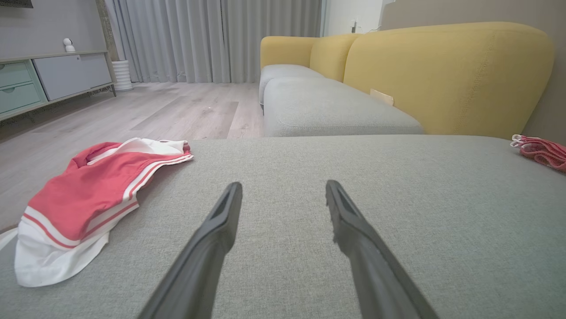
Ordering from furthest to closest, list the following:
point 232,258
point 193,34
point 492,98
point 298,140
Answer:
point 193,34 → point 492,98 → point 298,140 → point 232,258

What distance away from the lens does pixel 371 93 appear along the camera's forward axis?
4.062ft

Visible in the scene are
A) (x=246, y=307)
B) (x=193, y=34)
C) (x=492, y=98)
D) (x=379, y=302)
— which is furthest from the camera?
(x=193, y=34)

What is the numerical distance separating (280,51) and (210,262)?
308.8 centimetres

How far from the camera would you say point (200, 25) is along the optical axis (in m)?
3.274

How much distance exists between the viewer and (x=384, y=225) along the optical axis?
0.853 ft

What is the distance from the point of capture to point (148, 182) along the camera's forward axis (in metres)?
0.326

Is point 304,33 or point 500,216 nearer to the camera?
point 500,216

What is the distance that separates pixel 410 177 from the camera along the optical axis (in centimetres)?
34.6

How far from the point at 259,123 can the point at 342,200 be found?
1.789 m

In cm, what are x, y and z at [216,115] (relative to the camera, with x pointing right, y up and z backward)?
(-60.3, 48.0, -195.5)

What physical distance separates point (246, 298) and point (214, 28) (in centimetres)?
400.9

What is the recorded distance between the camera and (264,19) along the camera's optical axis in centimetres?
333.6

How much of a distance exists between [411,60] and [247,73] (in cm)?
323.9

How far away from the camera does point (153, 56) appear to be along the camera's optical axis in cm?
343.5

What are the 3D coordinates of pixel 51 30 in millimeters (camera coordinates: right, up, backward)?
(-2360, 1404, -2018)

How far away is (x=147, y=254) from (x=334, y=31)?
10.672ft

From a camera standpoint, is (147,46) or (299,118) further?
(147,46)

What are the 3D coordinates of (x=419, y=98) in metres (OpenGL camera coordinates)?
(0.555, 0.285, -0.863)

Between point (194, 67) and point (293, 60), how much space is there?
1769 mm

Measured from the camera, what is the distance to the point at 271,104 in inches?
41.40

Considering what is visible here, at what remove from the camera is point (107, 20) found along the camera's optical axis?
2.617 meters

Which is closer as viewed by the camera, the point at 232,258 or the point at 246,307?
the point at 246,307
